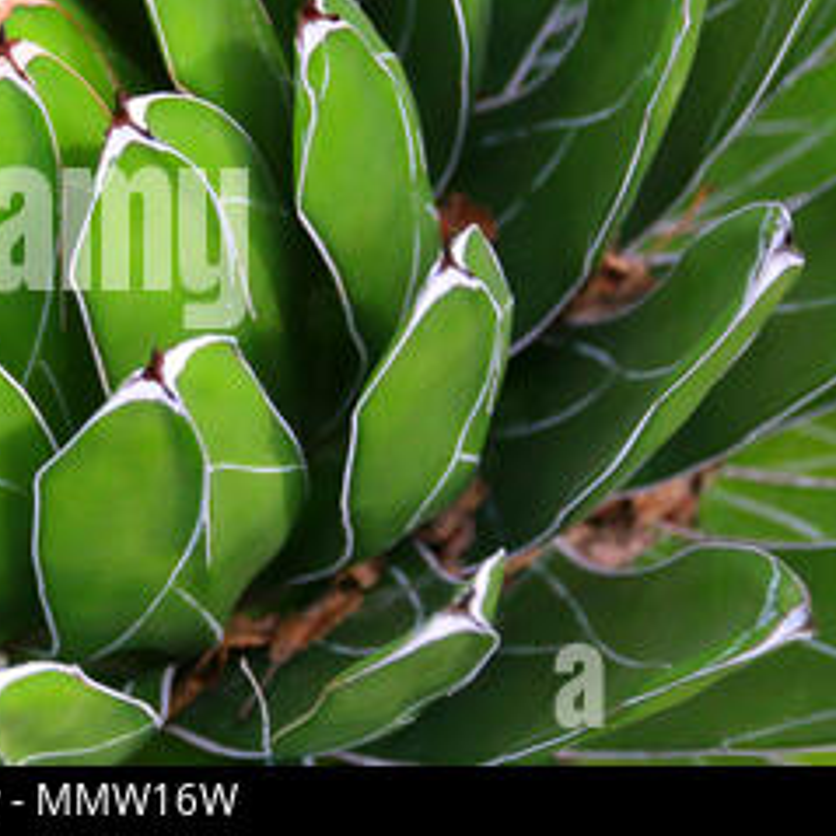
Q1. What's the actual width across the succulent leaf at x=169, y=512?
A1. About 48 millimetres

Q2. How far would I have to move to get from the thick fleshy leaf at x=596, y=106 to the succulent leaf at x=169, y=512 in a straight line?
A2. About 145 millimetres

